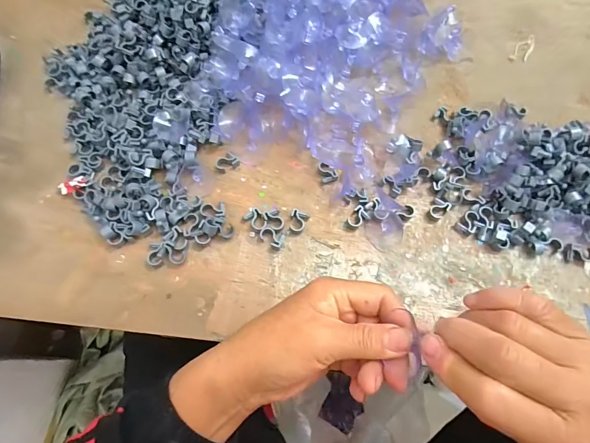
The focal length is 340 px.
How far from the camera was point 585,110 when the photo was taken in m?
0.445

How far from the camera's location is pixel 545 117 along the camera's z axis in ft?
1.447

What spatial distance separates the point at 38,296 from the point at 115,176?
0.136 metres

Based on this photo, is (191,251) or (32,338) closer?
(191,251)

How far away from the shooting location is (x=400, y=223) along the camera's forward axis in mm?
360

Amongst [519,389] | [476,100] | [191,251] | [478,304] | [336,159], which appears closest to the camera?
[519,389]

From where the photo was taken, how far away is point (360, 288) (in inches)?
8.90

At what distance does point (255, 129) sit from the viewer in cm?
39.4

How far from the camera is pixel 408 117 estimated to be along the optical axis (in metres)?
0.426

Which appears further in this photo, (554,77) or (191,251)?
(554,77)

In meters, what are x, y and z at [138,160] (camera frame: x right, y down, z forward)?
(-0.164, -0.064, 0.362)

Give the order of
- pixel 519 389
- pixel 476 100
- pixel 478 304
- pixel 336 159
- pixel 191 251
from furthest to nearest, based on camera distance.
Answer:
1. pixel 476 100
2. pixel 336 159
3. pixel 191 251
4. pixel 478 304
5. pixel 519 389

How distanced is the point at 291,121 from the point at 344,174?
8.9 centimetres

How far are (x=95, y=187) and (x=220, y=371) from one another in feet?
0.857

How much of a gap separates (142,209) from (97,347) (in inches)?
27.32

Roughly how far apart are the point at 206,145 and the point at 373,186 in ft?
0.649

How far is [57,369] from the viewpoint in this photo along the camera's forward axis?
81.3 centimetres

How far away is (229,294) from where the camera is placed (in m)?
0.333

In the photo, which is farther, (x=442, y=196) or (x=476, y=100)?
(x=476, y=100)

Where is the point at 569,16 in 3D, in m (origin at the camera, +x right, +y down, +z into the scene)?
(0.416, -0.311, 0.515)

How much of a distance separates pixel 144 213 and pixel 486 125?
387 mm

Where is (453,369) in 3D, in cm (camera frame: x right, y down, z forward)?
(8.2, 7.6, 17.6)

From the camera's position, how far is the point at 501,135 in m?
0.399
